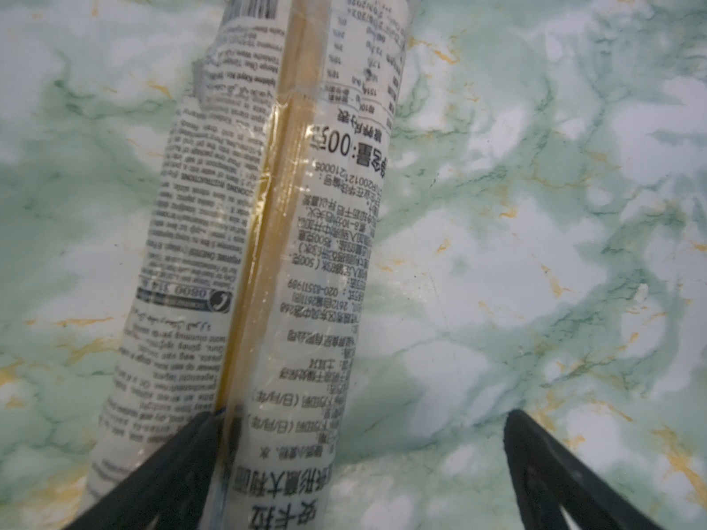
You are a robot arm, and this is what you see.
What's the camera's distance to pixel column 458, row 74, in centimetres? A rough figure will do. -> Approximately 15 centimetres.
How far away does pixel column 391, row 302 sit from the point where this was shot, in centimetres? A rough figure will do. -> Approximately 13 centimetres.
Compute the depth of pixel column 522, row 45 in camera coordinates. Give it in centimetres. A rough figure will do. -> Approximately 15 centimetres.
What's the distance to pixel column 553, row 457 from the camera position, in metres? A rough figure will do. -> Approximately 0.07 metres.
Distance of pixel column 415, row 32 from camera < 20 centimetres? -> Yes.
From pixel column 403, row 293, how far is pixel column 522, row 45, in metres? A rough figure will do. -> Approximately 0.14 metres.
